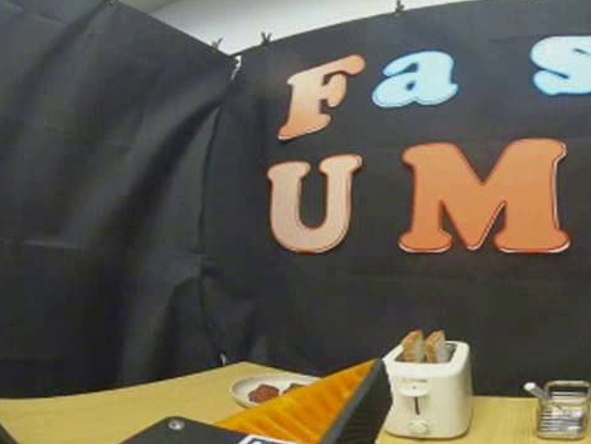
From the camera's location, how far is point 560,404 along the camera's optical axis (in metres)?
0.454

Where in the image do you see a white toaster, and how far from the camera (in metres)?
(427, 391), 0.519 metres

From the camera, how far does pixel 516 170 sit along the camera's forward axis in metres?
0.767

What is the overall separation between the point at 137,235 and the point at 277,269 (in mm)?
415

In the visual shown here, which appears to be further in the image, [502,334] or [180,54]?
[180,54]

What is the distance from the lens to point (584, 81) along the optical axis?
2.252ft

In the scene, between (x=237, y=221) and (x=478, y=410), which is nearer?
(x=478, y=410)

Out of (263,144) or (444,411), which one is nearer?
(444,411)

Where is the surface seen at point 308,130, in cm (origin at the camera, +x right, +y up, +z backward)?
(2.3, 27.9, -110.8)

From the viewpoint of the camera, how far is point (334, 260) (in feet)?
3.346

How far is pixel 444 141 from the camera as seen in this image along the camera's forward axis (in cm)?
87.1

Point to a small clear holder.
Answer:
(563, 411)

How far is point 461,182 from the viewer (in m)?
0.839

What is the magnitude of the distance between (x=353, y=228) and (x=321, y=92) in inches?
17.44

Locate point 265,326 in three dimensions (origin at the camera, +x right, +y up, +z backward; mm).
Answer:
(-104, -329, -1153)

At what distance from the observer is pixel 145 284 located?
1.082 m

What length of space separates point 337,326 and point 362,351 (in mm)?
95

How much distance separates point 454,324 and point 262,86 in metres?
0.966

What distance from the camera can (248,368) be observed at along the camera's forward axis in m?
1.026
